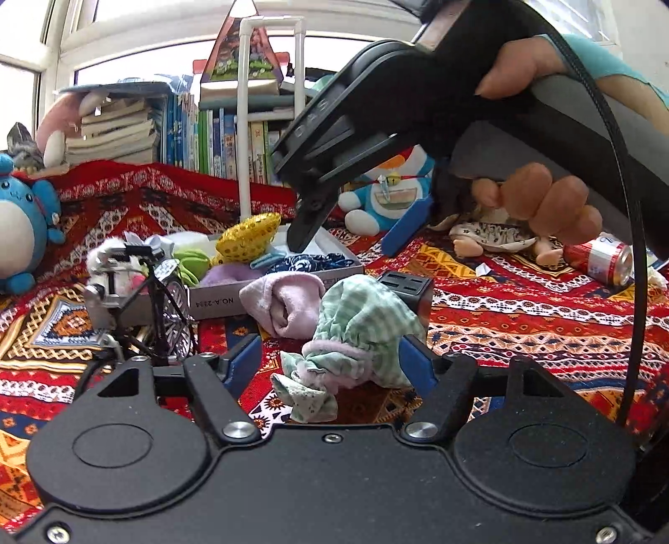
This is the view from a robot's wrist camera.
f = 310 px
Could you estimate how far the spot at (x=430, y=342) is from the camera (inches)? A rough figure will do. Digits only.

10

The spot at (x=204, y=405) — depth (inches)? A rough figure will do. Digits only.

3

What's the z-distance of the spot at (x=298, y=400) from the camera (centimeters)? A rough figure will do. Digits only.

14

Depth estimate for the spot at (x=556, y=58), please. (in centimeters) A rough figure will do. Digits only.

8

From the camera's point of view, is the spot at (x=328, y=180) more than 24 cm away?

nope

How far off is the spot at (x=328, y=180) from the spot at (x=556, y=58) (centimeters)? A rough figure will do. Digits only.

13

